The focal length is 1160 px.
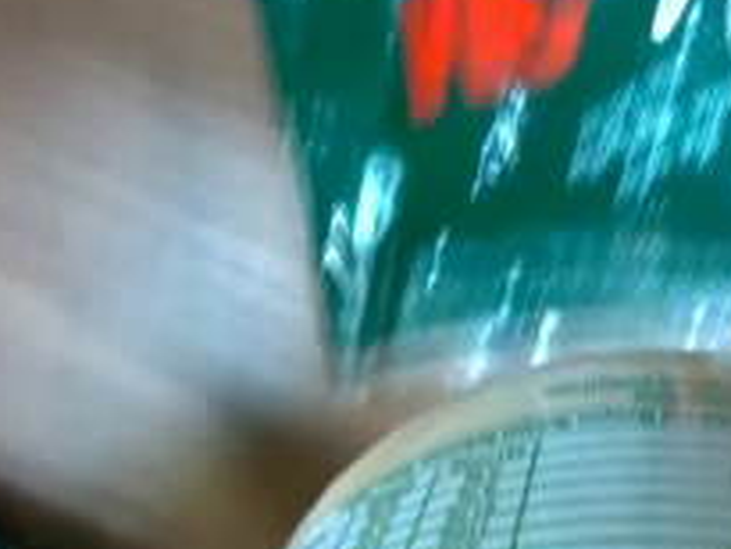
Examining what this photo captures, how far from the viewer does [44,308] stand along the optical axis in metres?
0.42

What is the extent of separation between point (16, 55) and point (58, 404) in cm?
11.6

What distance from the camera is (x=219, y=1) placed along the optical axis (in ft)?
1.15

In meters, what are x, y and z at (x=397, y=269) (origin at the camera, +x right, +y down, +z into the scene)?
(0.009, -0.001, 0.296)

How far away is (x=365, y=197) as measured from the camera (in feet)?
0.99

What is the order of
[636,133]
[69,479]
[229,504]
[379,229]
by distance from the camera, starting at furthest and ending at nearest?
[69,479], [229,504], [379,229], [636,133]

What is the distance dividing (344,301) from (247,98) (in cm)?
7.5

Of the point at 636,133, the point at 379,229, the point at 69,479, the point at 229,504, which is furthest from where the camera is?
the point at 69,479

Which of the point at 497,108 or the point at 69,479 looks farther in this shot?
the point at 69,479

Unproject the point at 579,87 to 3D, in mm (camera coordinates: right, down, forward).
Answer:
(48, -42, 260)

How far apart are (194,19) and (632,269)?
156mm

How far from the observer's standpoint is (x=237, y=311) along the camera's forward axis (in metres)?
0.38

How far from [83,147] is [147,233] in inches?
1.25

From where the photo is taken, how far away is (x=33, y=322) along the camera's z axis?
424 mm

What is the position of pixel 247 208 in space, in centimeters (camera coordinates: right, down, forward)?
(-3.2, -1.8, 36.2)

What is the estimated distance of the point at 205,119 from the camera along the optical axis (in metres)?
0.36

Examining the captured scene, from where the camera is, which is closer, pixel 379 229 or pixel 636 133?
pixel 636 133

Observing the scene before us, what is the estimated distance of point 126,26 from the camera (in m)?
0.37

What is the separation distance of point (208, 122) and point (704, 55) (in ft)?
0.54

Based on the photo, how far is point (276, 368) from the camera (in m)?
0.37

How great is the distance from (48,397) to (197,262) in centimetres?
9.0

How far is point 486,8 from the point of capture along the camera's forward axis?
270 millimetres

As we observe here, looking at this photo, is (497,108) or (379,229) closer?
(497,108)
